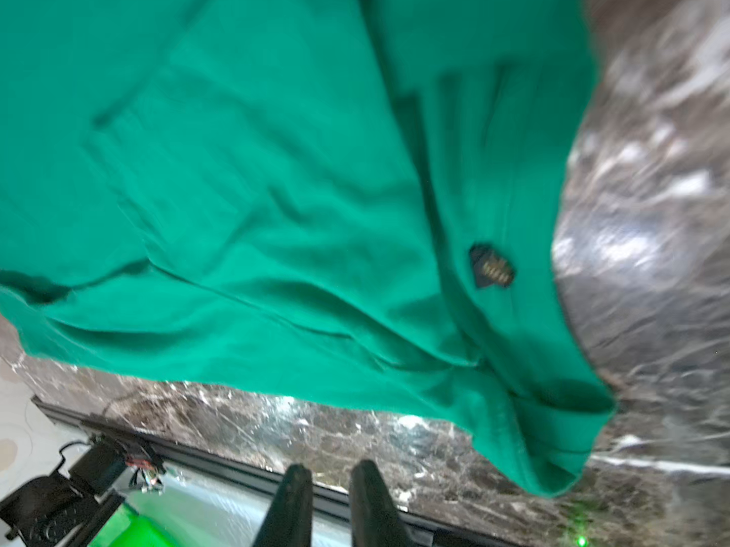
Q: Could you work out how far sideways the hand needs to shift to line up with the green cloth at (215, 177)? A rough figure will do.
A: 6 centimeters to the left
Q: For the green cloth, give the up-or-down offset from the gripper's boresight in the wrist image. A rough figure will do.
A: 6 centimeters up
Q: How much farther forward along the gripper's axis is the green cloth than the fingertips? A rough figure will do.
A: 11 centimeters
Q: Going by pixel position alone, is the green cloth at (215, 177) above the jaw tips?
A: yes
